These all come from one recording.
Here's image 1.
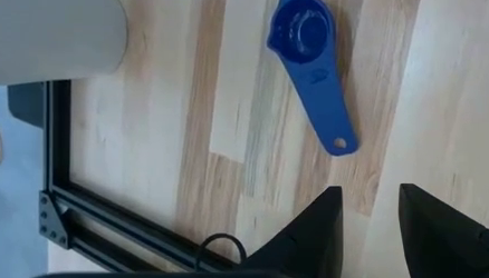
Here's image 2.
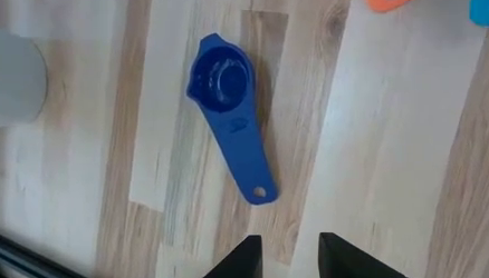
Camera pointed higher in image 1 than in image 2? no
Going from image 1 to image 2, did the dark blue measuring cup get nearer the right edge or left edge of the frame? left edge
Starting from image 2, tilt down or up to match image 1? down
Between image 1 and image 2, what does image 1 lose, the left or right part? right
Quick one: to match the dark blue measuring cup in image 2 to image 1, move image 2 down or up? up
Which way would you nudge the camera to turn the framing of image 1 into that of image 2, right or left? right
